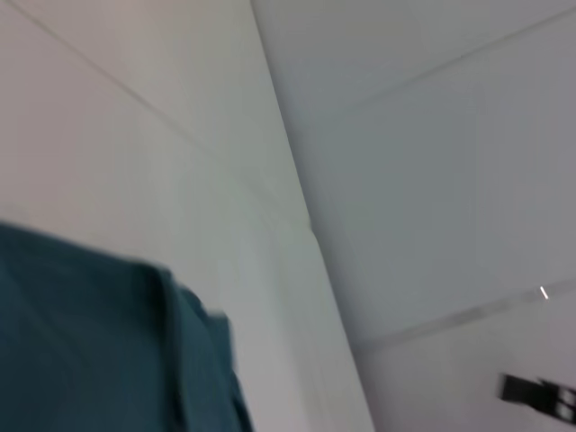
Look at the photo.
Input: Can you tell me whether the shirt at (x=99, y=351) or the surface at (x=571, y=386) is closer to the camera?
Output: The shirt at (x=99, y=351)
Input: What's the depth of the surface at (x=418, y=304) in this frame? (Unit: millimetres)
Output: Approximately 852 millimetres
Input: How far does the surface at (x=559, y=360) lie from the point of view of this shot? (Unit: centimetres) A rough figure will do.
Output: Approximately 76 centimetres
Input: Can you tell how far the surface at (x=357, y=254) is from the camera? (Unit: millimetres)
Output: Approximately 908 millimetres
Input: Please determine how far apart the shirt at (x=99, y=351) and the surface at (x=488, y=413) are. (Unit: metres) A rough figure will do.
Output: Approximately 0.64 metres
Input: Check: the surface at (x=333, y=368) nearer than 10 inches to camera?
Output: No
